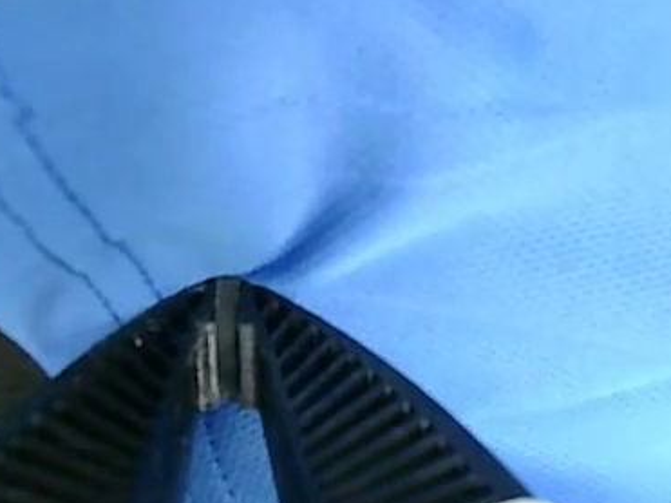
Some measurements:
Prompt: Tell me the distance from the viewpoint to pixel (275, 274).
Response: 0.128 m

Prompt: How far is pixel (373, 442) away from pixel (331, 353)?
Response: 0.017 m

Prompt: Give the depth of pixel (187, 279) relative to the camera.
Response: 0.125 m

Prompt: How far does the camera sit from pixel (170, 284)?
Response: 0.125 m

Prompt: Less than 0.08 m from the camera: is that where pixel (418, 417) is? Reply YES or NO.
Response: NO

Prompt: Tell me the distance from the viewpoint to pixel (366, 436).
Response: 0.096 m

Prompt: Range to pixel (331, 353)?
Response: 0.109 m

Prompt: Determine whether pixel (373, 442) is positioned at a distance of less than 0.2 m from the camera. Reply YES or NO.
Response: YES

